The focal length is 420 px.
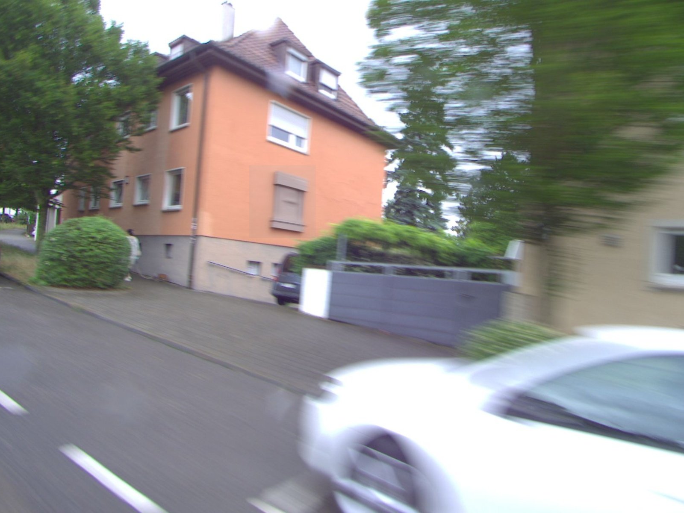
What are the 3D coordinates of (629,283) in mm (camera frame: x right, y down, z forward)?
(4982, 441, 7023)

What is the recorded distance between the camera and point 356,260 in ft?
38.2

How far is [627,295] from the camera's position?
7019 millimetres

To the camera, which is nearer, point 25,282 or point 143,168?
point 25,282

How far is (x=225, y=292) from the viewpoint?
1497 centimetres

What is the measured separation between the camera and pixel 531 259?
7.92m

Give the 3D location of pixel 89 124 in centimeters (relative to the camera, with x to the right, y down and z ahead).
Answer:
(-778, -392, 1367)

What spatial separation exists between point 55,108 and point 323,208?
9.57 meters

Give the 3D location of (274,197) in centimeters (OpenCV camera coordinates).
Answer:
(-322, -270, 2050)

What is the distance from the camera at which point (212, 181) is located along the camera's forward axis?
1454 cm

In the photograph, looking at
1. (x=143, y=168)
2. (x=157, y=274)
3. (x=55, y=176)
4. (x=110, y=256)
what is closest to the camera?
(x=110, y=256)

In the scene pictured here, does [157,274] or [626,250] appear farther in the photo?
[157,274]

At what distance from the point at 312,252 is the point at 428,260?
6.21 meters

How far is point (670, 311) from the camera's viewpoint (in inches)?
263

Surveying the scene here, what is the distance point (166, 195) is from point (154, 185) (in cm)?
97

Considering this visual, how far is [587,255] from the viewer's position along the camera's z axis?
742 centimetres

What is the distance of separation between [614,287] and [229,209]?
1197 cm

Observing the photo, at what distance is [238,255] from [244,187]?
7.68 feet

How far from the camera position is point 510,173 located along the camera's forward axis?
13.8ft

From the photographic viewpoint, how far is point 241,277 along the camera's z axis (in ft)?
50.8

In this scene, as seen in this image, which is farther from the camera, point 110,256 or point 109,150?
point 109,150

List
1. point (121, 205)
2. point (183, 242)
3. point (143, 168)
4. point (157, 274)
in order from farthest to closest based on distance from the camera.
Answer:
point (121, 205) > point (143, 168) > point (157, 274) > point (183, 242)

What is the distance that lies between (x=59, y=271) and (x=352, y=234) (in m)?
7.50
